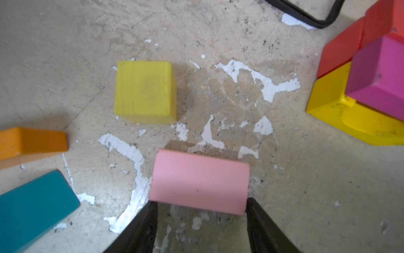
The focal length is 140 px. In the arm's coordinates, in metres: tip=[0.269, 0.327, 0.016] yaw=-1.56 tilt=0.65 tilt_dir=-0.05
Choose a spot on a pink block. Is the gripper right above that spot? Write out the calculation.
Pink block: pixel (200, 182)
Going straight down, the gripper lands at: (200, 206)
Error right in the picture ~ 0.000 m
Error up in the picture ~ 0.016 m
Picture right, in the arm's axes = (cos(yaw), sin(yaw)) = (cos(-1.56), sin(-1.56)) = (0.011, -1.000)
Picture up, in the arm's axes = (-sin(yaw), cos(yaw)) = (1.000, 0.011)
Move = error right * picture right + error up * picture up = 0.000 * (0.011, -1.000) + 0.016 * (1.000, 0.011) = (0.016, 0.000) m
Target = tip + move = (0.269, 0.327) + (0.016, 0.000) = (0.285, 0.327) m
Length of the move = sqrt(0.016**2 + 0.000**2) = 0.016 m
Lined up (within 0.02 m)? 0.016 < 0.02, so yes
